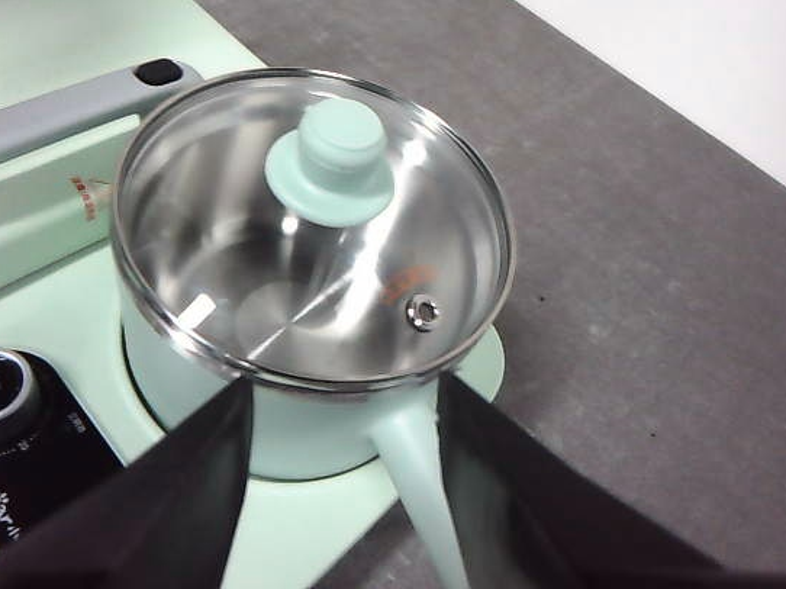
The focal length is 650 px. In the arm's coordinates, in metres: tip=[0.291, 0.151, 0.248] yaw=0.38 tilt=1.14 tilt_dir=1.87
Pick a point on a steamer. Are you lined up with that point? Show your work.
Steamer: at (305, 437)
Spot straight below the gripper: below the image
Error right in the image ≈ 0.006 m
Error up in the image ≈ 0.048 m
Image right, in the arm's axes = (cos(yaw), sin(yaw)) = (cos(0.38), sin(0.38)) = (0.929, 0.371)
Image up, in the arm's axes = (-sin(yaw), cos(yaw)) = (-0.371, 0.929)
Move = error right · image right + error up · image up = 0.006 · (0.929, 0.371) + 0.048 · (-0.371, 0.929) = (-0.012, 0.047) m
Goal = tip + move = (0.291, 0.151) + (-0.012, 0.047) = (0.279, 0.198) m
Distance to move = √((-0.012)² + 0.047²) = 0.049 m
Lined up (within 0.02 m)? 0.049 ≥ 0.02, so no
